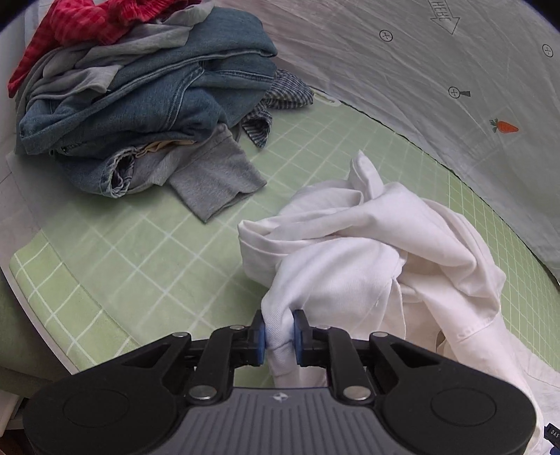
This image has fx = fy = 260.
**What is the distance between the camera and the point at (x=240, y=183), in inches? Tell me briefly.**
I'd say 11.2 inches.

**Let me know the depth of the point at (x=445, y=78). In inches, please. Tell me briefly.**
Roughly 14.8 inches from the viewpoint.

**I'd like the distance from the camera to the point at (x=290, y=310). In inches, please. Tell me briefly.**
About 5.5 inches.

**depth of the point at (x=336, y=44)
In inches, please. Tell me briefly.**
About 16.3 inches.

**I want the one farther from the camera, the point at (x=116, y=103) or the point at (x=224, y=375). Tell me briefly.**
The point at (x=116, y=103).

